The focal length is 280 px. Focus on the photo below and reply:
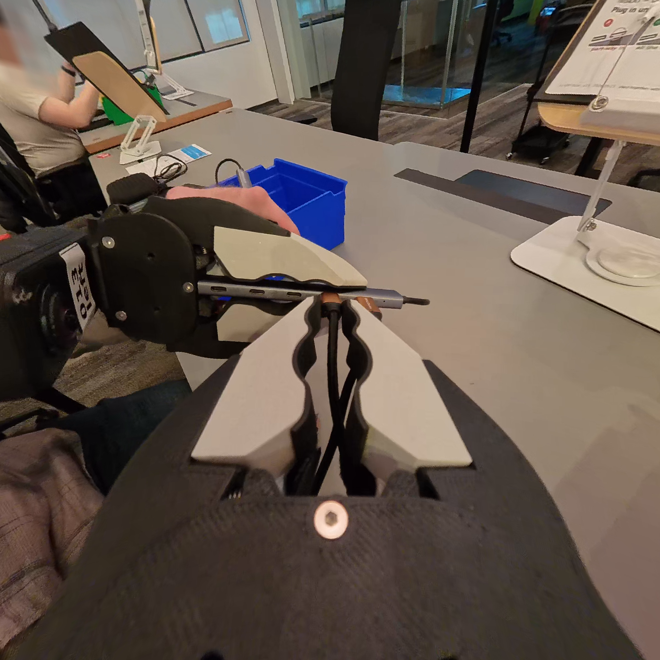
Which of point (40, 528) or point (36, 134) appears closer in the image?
point (40, 528)

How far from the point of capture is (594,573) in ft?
0.63

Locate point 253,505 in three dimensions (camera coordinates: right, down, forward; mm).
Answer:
(-14, 33, 51)

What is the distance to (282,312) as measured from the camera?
0.564 ft

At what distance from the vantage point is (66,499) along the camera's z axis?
262mm

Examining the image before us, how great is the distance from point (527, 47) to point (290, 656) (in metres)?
6.62

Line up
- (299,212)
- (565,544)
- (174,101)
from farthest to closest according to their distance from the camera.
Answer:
(174,101)
(299,212)
(565,544)

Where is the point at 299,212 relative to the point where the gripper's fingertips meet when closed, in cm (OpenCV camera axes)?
(-4.4, -15.2, 24.1)

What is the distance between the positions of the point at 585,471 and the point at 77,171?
94.46 inches

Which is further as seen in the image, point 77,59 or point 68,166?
point 68,166

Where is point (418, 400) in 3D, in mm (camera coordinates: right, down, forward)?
(25, 20, 79)

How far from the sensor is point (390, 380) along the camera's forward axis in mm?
85

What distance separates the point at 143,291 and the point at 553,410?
1.145ft

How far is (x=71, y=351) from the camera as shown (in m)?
0.11

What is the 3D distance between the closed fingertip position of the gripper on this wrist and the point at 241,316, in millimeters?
57

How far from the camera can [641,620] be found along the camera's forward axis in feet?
0.57

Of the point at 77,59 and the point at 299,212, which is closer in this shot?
the point at 299,212

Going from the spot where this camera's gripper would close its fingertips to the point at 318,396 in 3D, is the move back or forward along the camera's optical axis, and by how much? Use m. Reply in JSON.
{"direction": "forward", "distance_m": 0.158}

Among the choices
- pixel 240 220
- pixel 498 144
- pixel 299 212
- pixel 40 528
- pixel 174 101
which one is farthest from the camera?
pixel 498 144

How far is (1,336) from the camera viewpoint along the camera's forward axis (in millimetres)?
80

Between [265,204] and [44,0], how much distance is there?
5226 millimetres

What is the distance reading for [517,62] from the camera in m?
3.82

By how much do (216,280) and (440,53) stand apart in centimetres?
589.9

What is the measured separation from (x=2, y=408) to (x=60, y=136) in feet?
4.73

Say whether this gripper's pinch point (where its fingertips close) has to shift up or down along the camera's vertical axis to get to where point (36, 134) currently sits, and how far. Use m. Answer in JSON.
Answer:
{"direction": "up", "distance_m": 1.023}

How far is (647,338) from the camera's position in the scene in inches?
11.62

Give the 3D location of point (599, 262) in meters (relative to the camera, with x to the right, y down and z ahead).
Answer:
(0.352, -0.088, 0.362)
